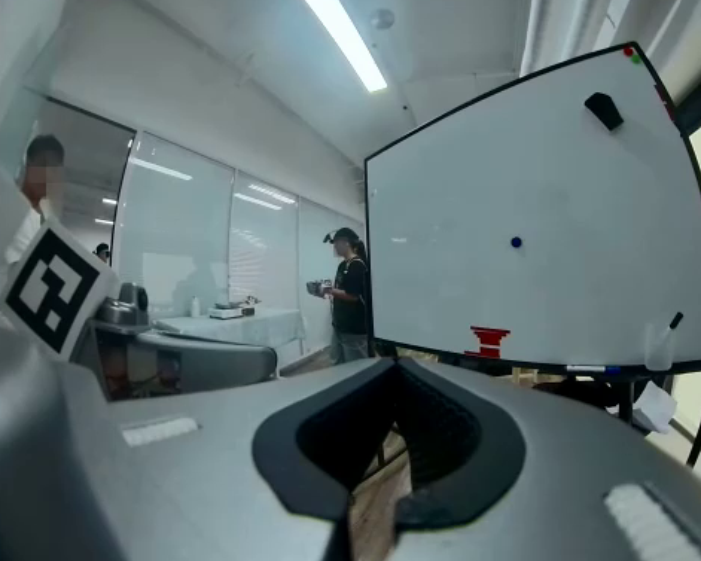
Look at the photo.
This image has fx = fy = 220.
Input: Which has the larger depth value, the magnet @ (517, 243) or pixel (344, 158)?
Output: pixel (344, 158)
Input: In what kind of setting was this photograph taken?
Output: It was taken in an indoor room with pale walls, glass panels and a bright ceiling light.
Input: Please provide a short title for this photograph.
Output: Gripper View of an Indoor Workspace
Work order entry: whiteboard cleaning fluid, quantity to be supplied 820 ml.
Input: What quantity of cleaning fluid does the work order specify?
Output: 820 ml
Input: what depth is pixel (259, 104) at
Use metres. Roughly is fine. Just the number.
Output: 2.2
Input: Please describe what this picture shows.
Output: Beyond the dark jaws of a grey gripper, a large whiteboard stands to the right, while a person in a cap and dark shirt stands near a cloth-covered table and another person is at the far left.
